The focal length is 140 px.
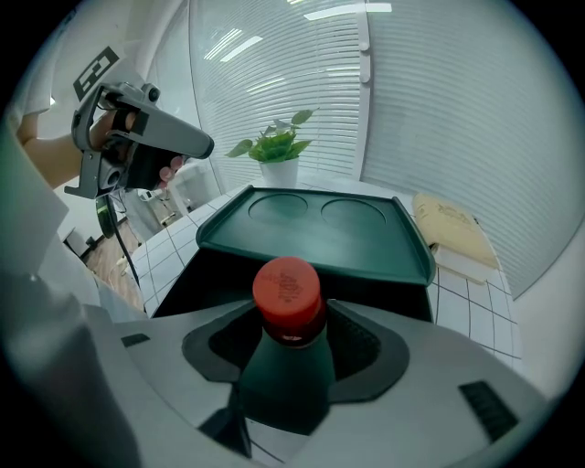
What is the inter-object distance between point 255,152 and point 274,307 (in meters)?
0.326

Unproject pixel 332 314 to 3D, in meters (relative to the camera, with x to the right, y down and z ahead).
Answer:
(0.025, 0.054, 0.080)

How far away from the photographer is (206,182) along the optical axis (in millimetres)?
1206

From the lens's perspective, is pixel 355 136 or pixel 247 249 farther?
pixel 355 136

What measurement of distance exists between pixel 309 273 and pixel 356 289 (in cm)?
7.4

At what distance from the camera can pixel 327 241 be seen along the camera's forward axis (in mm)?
136

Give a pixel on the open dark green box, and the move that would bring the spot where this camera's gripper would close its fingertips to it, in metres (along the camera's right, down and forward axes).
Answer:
[203, 273], offset (-0.100, -0.004, 0.036)

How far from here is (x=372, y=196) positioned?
0.621 feet

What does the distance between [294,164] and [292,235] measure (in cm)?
23.6

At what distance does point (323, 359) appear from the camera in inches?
3.75

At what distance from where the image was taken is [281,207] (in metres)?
0.191

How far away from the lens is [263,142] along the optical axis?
24.4cm

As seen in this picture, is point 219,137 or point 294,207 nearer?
point 294,207

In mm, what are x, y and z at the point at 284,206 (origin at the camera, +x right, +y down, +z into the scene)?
(-13, -37, 192)

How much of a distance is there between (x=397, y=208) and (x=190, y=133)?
0.253 metres

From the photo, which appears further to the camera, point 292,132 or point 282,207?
point 292,132

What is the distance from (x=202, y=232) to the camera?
14.2 centimetres

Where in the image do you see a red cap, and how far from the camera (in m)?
(287,293), 0.064 m

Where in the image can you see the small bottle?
[283, 366]

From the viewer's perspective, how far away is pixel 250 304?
82 millimetres
